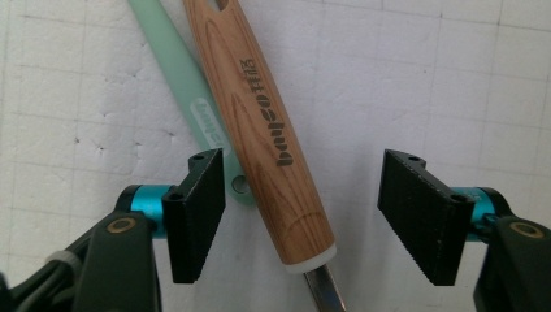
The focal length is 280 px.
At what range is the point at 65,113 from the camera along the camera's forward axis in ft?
0.376

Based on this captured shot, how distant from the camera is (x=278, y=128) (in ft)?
0.312

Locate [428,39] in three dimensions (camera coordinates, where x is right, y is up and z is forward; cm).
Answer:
(6.2, 4.7, 11.3)

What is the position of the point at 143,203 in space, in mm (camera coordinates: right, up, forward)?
(-34, -12, 72)

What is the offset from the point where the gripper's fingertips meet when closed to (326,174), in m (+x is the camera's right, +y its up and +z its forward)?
(0.011, 0.000, 0.003)

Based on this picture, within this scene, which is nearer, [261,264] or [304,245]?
[304,245]

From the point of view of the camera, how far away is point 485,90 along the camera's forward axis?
115mm

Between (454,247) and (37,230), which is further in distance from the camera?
(37,230)

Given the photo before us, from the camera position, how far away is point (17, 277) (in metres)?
0.119

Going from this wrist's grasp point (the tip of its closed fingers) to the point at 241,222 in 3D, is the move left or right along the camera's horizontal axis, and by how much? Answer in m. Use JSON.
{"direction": "left", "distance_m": 0.024}

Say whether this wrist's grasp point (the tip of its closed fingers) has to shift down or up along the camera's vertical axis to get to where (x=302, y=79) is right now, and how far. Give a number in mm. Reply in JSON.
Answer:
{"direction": "up", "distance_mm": 38}

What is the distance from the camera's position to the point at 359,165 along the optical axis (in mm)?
116

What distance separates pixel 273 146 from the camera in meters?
0.094

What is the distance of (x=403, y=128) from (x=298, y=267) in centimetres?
7.0

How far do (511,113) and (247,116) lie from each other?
109 mm

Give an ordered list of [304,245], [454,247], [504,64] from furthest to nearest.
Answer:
[504,64] → [304,245] → [454,247]

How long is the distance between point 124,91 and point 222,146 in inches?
1.87

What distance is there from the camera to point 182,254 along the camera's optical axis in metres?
0.066

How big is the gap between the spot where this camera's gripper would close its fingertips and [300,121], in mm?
21

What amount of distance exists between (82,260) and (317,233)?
6.6 cm

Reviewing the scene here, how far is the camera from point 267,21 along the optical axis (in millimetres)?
113

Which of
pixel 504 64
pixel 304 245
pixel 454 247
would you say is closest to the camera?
pixel 454 247

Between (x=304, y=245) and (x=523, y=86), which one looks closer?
(x=304, y=245)

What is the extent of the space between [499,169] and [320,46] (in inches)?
3.56

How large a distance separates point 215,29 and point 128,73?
4.4cm

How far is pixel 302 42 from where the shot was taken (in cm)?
11.3

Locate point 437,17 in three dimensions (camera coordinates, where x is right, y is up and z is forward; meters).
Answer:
(0.065, 0.056, 0.113)
